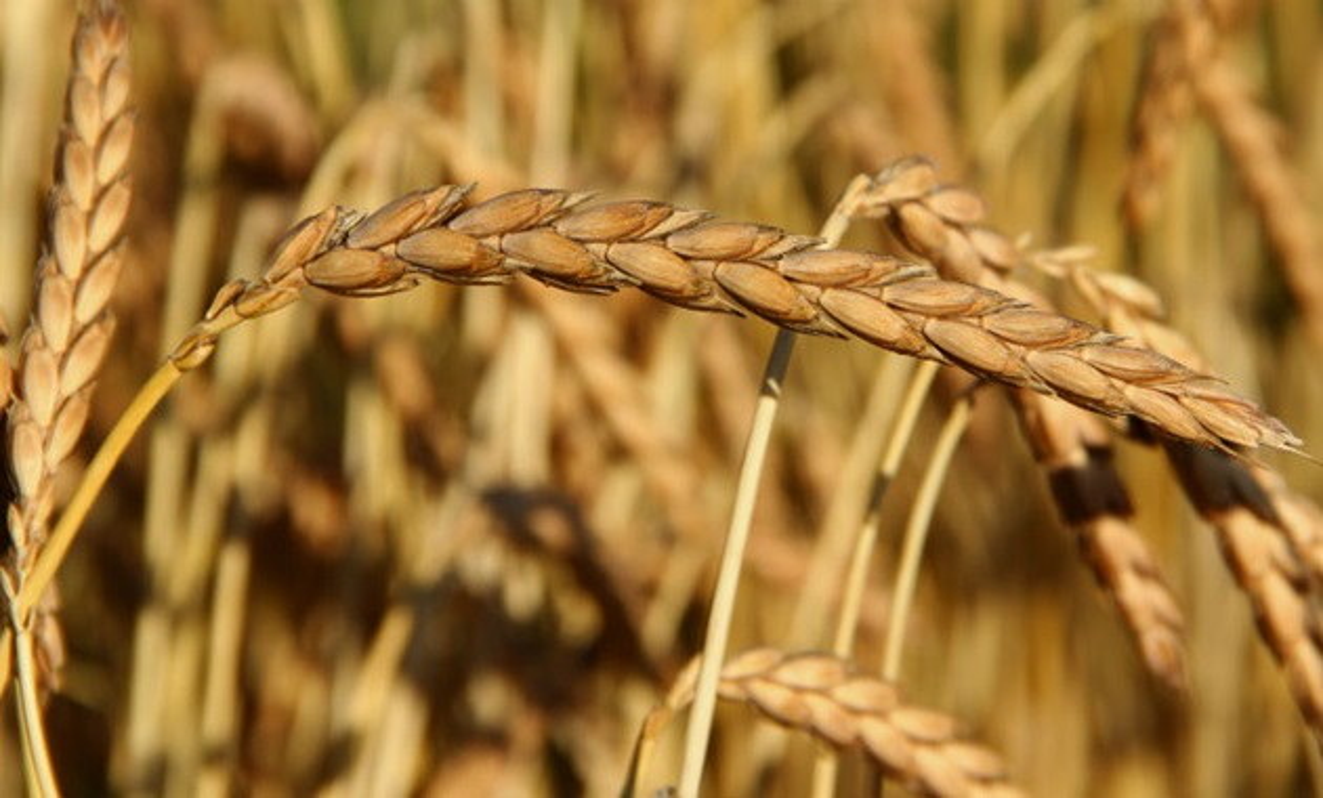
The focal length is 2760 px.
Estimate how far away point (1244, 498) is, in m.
0.333
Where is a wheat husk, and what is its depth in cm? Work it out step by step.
Location: (744, 288)
Edge pixels: (299, 229), (1290, 439)
Size in pixels = √((1290 − 299)² + (439 − 229)²) = 1013 px
Real size ≈ 10.0 cm
Depth = focal length × real size / size in pixels = 2760 × 10.0 / 1013 = 27.2 cm
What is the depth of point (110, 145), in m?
0.291
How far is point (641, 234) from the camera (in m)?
0.274
